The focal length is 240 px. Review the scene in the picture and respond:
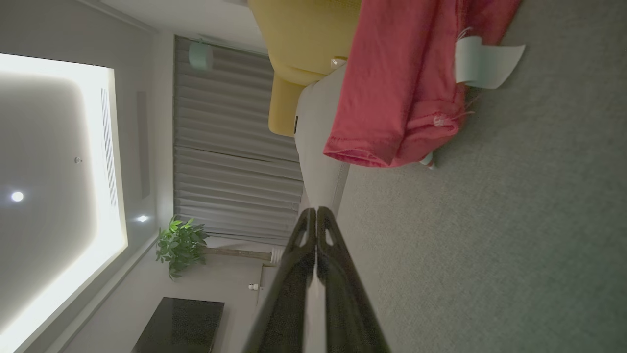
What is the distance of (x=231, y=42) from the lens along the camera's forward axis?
2.93 m

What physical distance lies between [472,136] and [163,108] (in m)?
4.09

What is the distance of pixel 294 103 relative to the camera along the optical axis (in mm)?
2771

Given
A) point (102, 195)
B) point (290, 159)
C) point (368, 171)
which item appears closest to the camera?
point (368, 171)

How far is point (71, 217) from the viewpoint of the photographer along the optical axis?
6.843 feet

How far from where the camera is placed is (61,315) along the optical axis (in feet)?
7.04

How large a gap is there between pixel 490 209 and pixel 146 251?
432.5cm

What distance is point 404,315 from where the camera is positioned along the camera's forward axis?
19.8 centimetres

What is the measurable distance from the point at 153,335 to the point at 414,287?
3.05 m

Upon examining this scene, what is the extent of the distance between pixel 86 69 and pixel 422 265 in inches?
120.22

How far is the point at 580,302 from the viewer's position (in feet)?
0.31

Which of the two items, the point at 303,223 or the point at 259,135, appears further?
the point at 259,135

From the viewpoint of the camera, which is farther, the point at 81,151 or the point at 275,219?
the point at 275,219

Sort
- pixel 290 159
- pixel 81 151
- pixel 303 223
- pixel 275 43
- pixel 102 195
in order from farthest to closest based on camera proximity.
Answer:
pixel 290 159 → pixel 102 195 → pixel 81 151 → pixel 275 43 → pixel 303 223

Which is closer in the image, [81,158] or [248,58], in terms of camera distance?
[81,158]

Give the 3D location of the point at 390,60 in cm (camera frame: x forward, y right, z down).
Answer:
(17.2, 5.5, -9.8)

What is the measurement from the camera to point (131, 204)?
10.472 feet

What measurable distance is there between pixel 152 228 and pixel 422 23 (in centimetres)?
460.2

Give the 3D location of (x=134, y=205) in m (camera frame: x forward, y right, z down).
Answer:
(3.286, -2.474, 0.122)

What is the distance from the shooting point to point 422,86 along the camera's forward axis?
6.41 inches

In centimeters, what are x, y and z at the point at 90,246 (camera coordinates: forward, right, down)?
(238.7, -228.4, 51.6)

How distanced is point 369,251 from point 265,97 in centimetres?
368.3

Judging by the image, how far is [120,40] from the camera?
2504 mm
